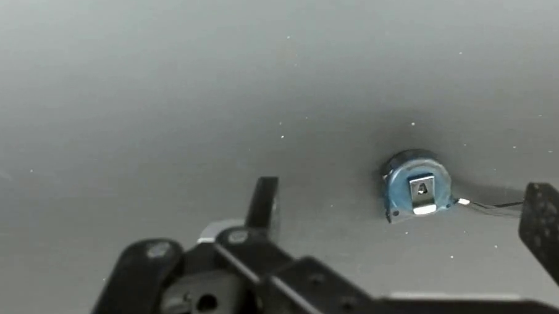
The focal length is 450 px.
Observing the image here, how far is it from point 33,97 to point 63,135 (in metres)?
0.04

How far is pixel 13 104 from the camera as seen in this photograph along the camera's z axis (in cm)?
42.2

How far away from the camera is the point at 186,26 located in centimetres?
38.8

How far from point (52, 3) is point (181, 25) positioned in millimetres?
104

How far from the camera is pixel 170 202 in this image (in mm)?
452

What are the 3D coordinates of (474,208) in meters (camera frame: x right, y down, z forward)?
(0.192, 0.051, 0.435)

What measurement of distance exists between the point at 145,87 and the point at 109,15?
65mm

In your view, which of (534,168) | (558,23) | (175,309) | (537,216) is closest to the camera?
(175,309)

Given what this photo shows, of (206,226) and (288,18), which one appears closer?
(288,18)

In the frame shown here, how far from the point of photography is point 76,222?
0.46 meters

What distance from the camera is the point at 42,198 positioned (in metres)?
0.46

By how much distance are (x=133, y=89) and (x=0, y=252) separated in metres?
0.23

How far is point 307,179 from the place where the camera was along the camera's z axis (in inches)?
17.13

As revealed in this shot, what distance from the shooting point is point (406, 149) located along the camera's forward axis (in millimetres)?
418

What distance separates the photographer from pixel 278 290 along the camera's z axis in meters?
0.09

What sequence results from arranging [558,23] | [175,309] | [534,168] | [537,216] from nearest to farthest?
[175,309] → [537,216] → [558,23] → [534,168]

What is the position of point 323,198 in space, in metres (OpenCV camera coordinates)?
(0.043, 0.040, 0.441)

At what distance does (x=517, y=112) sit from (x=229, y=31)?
26.9 centimetres

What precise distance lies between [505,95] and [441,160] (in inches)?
3.22

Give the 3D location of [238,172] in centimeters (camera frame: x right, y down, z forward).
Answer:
(-3.8, 1.5, 43.7)

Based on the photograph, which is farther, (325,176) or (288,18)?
(325,176)

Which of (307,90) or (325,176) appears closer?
(307,90)

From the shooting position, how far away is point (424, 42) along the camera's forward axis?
1.253 feet
